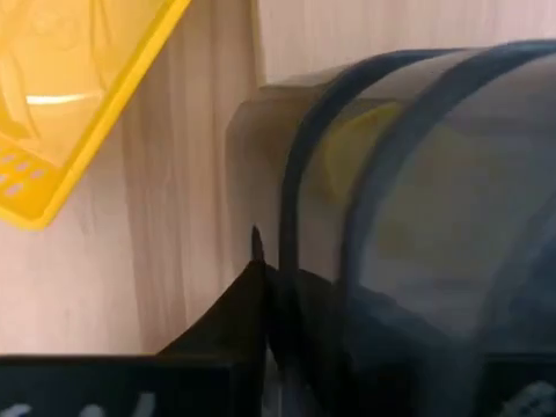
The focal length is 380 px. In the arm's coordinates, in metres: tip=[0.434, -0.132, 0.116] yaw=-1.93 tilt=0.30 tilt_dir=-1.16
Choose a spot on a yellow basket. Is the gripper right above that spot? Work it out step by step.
Yellow basket: at (9, 74)
Spot straight below the gripper: (218, 211)
Gap right in the image ≈ -0.107 m
Gap up in the image ≈ 0.073 m
Image right, in the arm's axes = (cos(yaw), sin(yaw)) = (cos(-1.93), sin(-1.93)) = (-0.352, -0.936)
Image up, in the arm's axes = (-sin(yaw), cos(yaw)) = (0.936, -0.352)
Move = gap right · image right + gap up · image up = -0.107 · (-0.352, -0.936) + 0.073 · (0.936, -0.352) = (0.106, 0.074) m
New position = tip + move = (0.434, -0.132) + (0.106, 0.074) = (0.540, -0.058) m
Distance to move = √(0.106² + 0.074²) = 0.129 m
Lined up (within 0.02 m)? 0.129 ≥ 0.02, so no
